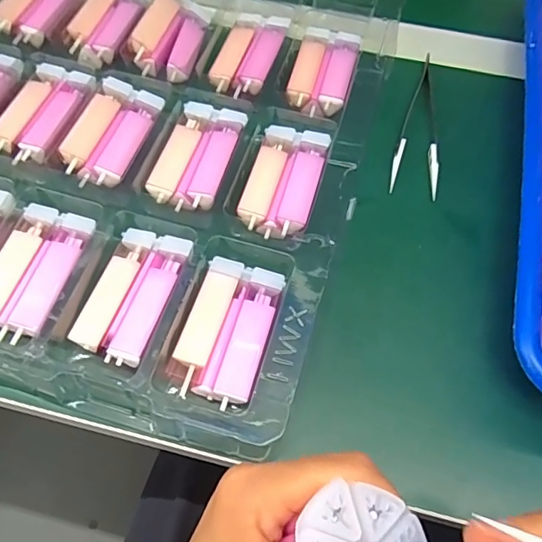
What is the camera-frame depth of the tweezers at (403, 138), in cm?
32.7
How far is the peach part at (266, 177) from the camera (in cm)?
29.2
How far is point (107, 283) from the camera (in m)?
0.252
